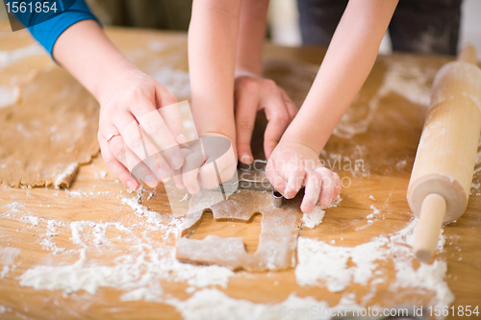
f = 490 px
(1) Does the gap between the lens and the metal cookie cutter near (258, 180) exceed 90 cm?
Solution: No
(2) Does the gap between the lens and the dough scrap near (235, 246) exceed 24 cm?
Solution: Yes
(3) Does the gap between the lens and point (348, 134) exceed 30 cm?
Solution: Yes
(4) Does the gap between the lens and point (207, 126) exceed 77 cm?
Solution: No
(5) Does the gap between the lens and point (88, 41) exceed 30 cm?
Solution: Yes
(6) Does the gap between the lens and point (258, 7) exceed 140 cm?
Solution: No
